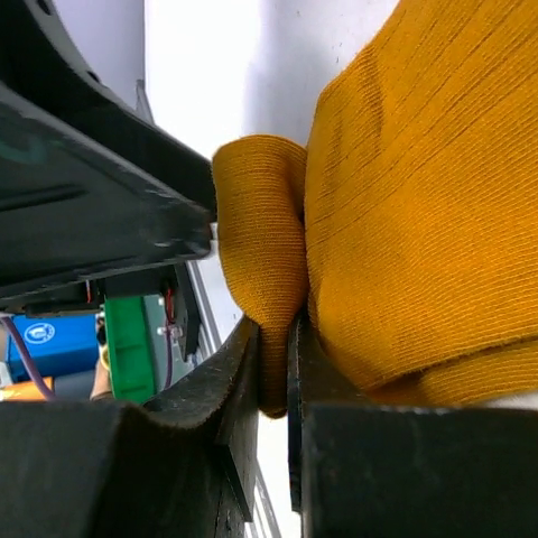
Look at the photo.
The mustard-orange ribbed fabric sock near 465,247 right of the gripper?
yes
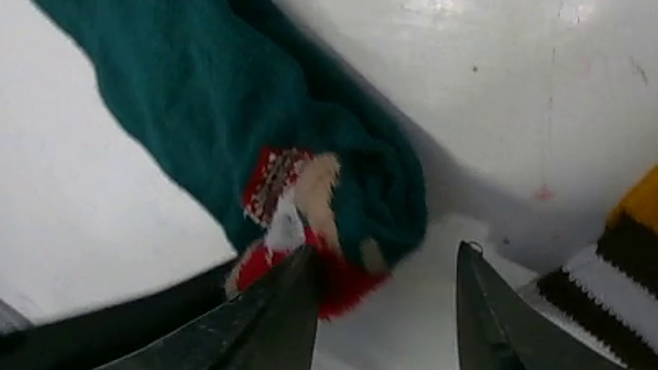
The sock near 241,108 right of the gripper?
no
